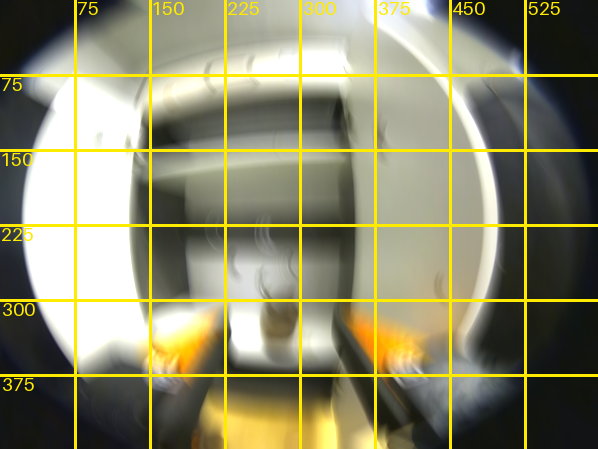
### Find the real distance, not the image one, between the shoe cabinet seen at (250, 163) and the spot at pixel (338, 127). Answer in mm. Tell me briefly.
It comes to 250 mm.

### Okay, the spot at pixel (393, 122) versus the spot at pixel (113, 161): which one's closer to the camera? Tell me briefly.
That would be the spot at pixel (393, 122).

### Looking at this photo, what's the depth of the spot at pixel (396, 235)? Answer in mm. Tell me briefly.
Depth: 196 mm.

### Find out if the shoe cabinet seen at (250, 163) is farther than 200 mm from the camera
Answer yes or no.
Yes

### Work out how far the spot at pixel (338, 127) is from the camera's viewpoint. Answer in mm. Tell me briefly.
I'd say 477 mm.

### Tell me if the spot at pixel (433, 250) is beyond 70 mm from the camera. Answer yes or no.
Yes

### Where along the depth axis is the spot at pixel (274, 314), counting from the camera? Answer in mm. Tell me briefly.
The depth is 461 mm.

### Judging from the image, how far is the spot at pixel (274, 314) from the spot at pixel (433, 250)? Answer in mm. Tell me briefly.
Close to 427 mm.

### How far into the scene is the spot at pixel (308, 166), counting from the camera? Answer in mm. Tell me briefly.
It's 463 mm away.

